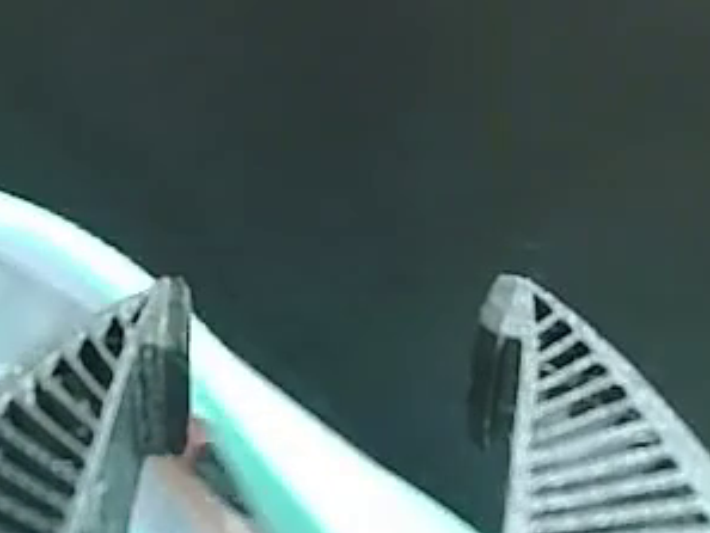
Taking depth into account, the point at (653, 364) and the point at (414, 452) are 0.09 m apart.
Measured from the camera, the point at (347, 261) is 0.45 m away.
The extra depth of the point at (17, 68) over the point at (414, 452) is 0.13 m.
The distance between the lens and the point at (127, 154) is 0.49 m.
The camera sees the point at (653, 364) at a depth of 0.41 m.
